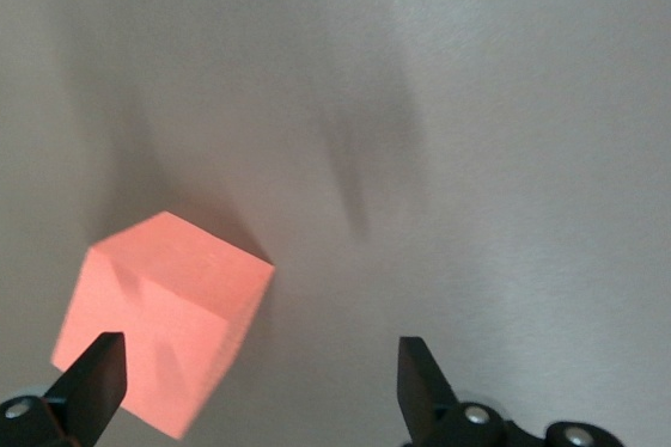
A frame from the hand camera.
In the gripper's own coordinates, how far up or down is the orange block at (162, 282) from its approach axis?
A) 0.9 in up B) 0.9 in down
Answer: A
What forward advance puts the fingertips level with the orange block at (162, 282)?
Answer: 0.6 in.
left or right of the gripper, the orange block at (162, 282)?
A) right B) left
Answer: B
